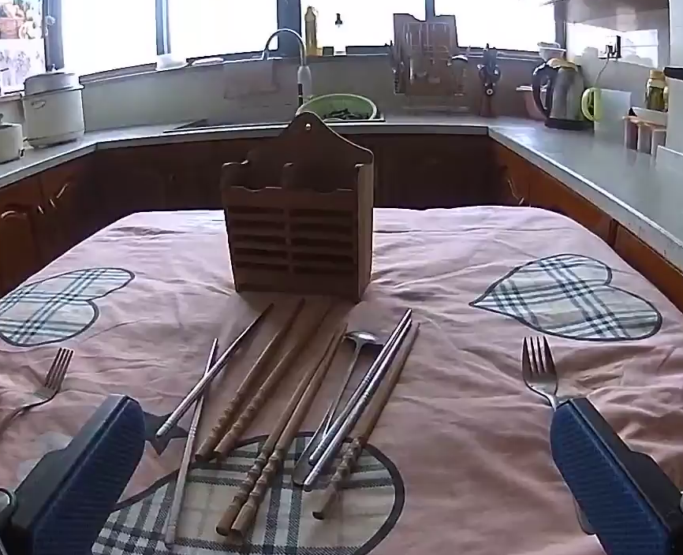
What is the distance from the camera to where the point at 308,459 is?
0.276m

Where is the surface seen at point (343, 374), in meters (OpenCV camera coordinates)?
(0.001, 0.072, 0.356)

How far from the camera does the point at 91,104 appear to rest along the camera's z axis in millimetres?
1992

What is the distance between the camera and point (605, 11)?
1.389 metres

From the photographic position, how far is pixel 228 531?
22.3 centimetres

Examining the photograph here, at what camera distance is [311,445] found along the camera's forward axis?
0.941 ft

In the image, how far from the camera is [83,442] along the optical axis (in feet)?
0.282

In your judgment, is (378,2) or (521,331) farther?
(378,2)

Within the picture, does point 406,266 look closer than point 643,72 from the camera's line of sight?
Yes

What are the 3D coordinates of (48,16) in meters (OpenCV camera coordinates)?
(-1.497, -1.303, 1.866)

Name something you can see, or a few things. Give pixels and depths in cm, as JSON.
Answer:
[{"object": "pink cloth", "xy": [494, 545], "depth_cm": 20.9}, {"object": "spoon", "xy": [363, 339], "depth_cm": 38.8}, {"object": "chopsticks", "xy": [271, 444], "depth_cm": 28.5}, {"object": "wooden holder", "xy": [300, 230], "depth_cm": 45.5}]

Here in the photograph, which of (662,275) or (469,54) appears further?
(469,54)

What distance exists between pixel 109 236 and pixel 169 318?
1.053ft

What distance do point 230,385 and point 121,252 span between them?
1.182ft

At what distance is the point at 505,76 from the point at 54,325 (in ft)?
5.957

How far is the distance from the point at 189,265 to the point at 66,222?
1144mm

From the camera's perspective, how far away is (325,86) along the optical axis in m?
1.881

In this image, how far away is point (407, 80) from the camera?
1.732 meters
